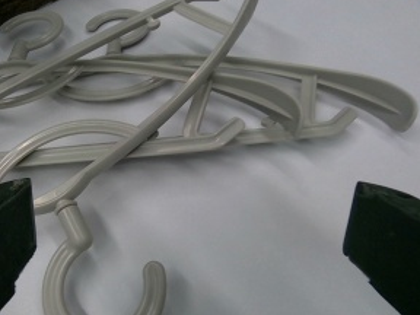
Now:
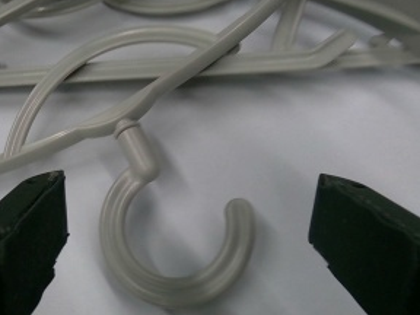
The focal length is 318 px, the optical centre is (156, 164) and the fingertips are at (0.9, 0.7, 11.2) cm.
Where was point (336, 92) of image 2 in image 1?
[240, 163]
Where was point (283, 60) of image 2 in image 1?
[192, 142]
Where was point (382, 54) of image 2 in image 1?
[271, 133]
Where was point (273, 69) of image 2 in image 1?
[184, 150]
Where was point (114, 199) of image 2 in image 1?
[55, 267]
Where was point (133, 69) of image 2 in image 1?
[73, 154]
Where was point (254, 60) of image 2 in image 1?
[169, 143]
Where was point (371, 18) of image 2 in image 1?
[257, 106]
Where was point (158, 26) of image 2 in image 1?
[93, 120]
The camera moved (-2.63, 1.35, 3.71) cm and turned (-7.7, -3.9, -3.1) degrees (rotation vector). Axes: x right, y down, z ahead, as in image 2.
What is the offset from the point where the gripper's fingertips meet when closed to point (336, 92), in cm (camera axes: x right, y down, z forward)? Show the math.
Match in image 1: (240, 163)
Lens distortion: small
Corrected for the turn = (240, 163) rotated by (7.7, 3.9, 3.1) degrees = (266, 125)
Shift in x = 266 - 336 = -70 px
Pixels from centre = 266 - 156 = 110 px
Depth = (focal length * move right - pixels from centre * move ahead) / shift = (318 * (-2.63) - 110 * 3.71) / (-70) = (-836.34 - 408.1) / (-70) = -1244.44 / (-70) = 17.8 cm
Right of the camera = (x - centre x) * depth / focal length = (336 - 156) * 17.8 / 318 = 10.1 cm
Down from the camera = (y - centre y) * depth / focal length = (92 - 164) * 17.8 / 318 = -4.0 cm
From the fingertips = (right, down, depth) - fingertips = (10.1, -4.0, 17.8) - (0.9, 0.7, 11.2) = (9.2, -4.7, 6.6) cm
If I closed now, would that point be between the fingertips? no
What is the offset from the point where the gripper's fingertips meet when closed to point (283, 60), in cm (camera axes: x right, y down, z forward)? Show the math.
Match in image 1: (192, 142)
Lens distortion: small
Corrected for the turn = (192, 142) rotated by (7.7, 3.9, 3.1) degrees = (217, 101)
Shift in x = 217 - 283 = -66 px
Pixels from centre = 217 - 156 = 61 px
Depth = (focal length * move right - pixels from centre * move ahead) / shift = (318 * (-2.63) - 61 * 3.71) / (-66) = (-836.34 - 226.31) / (-66) = -1062.65 / (-66) = 16.1 cm
Right of the camera = (x - centre x) * depth / focal length = (283 - 156) * 16.1 / 318 = 6.4 cm
Down from the camera = (y - centre y) * depth / focal length = (60 - 164) * 16.1 / 318 = -5.3 cm
From the fingertips = (right, down, depth) - fingertips = (6.4, -5.3, 16.1) - (0.9, 0.7, 11.2) = (5.5, -6.0, 4.9) cm
If I closed now, would that point be between the fingertips? no
